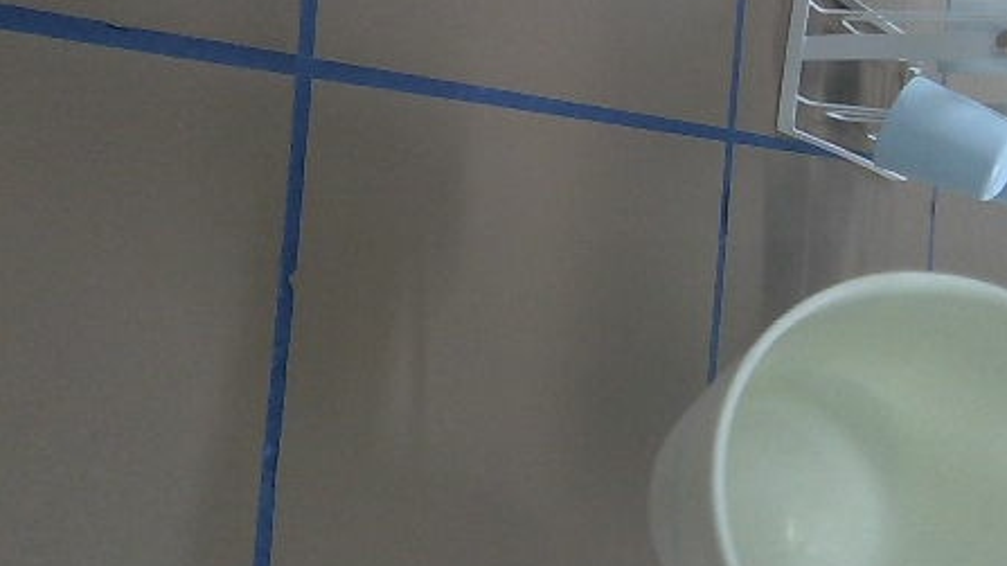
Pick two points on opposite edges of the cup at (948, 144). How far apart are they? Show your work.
True size ≈ 7.0 cm
Edges: (931, 184), (969, 100)
Apparent size = √((969 - 931)² + (184 - 100)²) = 92 px
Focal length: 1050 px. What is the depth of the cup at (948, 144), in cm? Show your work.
Distance from the camera = focal length · true size / apparent size = 1050 · 7.0 / 92 = 79.9 cm
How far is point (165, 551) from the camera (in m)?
0.469
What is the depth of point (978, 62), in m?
0.768
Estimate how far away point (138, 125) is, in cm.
44.9
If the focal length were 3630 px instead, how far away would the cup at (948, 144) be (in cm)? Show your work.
Distance from the camera = focal length · true size / apparent size = 3630 · 7.0 / 92 = 276.2 cm
